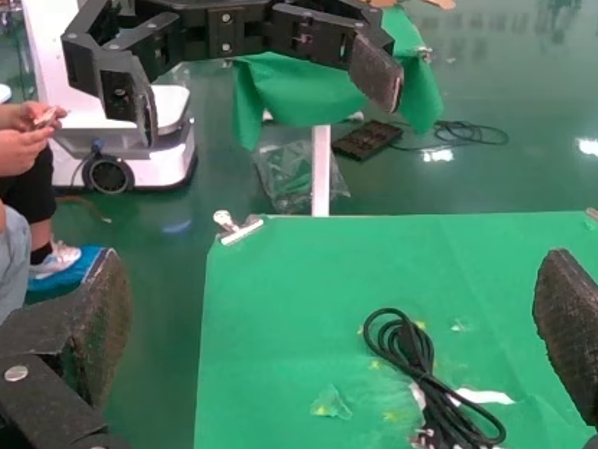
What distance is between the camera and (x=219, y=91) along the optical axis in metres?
3.219

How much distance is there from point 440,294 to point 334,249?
15.9 cm

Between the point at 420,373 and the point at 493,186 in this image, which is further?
the point at 493,186

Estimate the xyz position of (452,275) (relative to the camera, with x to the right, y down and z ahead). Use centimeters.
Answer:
(20.0, 6.7, 82.5)

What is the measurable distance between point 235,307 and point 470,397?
293mm

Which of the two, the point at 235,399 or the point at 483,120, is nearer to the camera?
the point at 235,399

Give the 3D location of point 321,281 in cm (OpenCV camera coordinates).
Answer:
(2.8, 7.3, 81.2)

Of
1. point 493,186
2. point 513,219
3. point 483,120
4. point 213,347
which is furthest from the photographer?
point 483,120

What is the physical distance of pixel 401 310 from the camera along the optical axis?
76.7 cm

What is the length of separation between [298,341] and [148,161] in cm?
167.8

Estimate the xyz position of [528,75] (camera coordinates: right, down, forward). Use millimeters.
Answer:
(976, -634, 2684)

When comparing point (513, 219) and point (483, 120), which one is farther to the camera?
point (483, 120)

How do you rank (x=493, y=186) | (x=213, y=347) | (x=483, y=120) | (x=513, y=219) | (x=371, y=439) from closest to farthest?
(x=371, y=439)
(x=213, y=347)
(x=513, y=219)
(x=493, y=186)
(x=483, y=120)

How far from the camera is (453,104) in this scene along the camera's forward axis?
2462 millimetres

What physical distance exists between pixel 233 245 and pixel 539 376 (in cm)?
42.5

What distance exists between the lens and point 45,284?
79.03 inches

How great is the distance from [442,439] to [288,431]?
148 mm

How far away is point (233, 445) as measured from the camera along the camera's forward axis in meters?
0.603

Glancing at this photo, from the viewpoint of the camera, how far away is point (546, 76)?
8.809 feet

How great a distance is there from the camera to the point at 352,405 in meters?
0.644

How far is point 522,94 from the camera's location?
2541mm

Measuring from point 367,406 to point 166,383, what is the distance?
1123 millimetres

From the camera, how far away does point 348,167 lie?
6.825 ft
